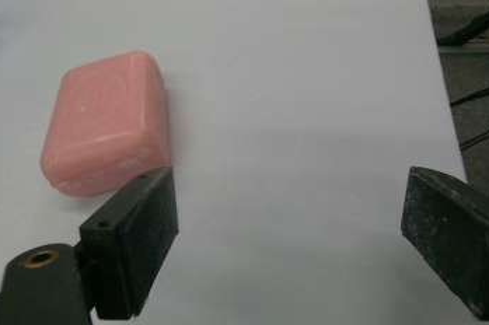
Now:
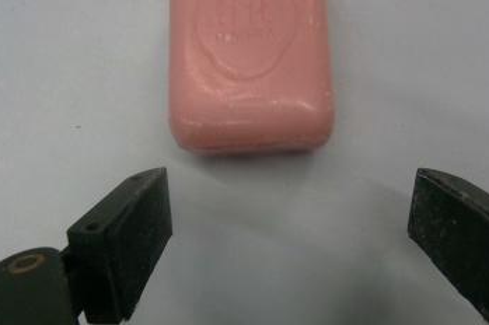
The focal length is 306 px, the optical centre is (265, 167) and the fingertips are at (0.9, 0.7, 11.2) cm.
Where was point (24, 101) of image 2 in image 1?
out of view
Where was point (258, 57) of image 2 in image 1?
[100, 115]
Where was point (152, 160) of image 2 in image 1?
[43, 215]
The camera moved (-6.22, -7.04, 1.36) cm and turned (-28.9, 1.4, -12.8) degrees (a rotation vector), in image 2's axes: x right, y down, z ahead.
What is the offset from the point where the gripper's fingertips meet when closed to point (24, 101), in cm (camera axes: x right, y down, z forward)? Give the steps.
Same point in image 1: out of view, so can't triangulate
Estimated depth ≈ 12.6 cm
Right of the camera ≈ -10.1 cm
Down from the camera ≈ -2.8 cm
From the fingertips = (right, down, depth) − fingertips = (-10.1, -2.8, 12.6) − (0.9, 0.7, 11.2) = (-11.0, -3.5, 1.4) cm
If I closed now, would that point be between the fingertips? no
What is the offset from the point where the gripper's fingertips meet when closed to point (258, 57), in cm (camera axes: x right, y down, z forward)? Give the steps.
Same point in image 1: (100, 115)
Lens distortion: small
Without the rotation = (100, 115) rotated by (28.9, -1.4, 12.8) degrees = (79, -133)
Shift in y = -133 − 57 = -190 px
Pixels from centre = -133 − 167 = -300 px
Depth = (focal length × move down − pixels from centre × move ahead) / shift = (306 × (-7.04) − (-300) × 1.36) / (-190) = (-2154.24 − (-408)) / (-190) = -1746.24 / (-190) = 9.2 cm
Right of the camera = (x − centre x) × depth / focal length = (258 − 265) × 9.2 / 306 = -0.2 cm
Down from the camera = (y − centre y) × depth / focal length = (57 − 167) × 9.2 / 306 = -3.3 cm
From the fingertips = (right, down, depth) − fingertips = (-0.2, -3.3, 9.2) − (0.9, 0.7, 11.2) = (-1.1, -4.0, -2.0) cm
If I closed now, would that point be between the fingertips? no
